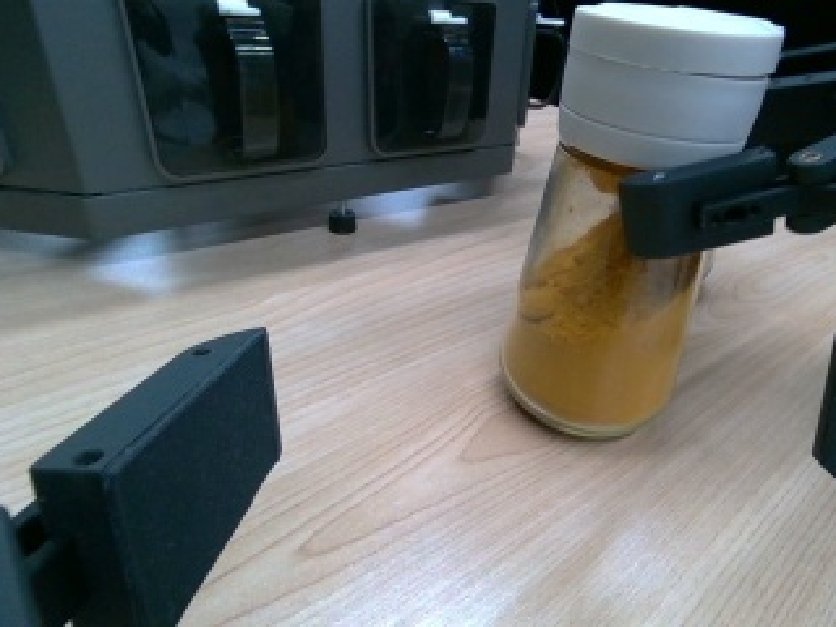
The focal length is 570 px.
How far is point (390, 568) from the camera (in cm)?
15.9
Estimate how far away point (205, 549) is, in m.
0.077
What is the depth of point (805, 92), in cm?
22.5
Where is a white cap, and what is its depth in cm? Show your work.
Location: (667, 69)
Opposite edges: (565, 71), (758, 103)
Span in pixels = √((758 − 565)² + (103 − 71)²) = 196 px
Actual span ≈ 5.5 cm
Depth = focal length × actual span ÷ span in pixels = 570 × 5.5 ÷ 196 = 16.0 cm
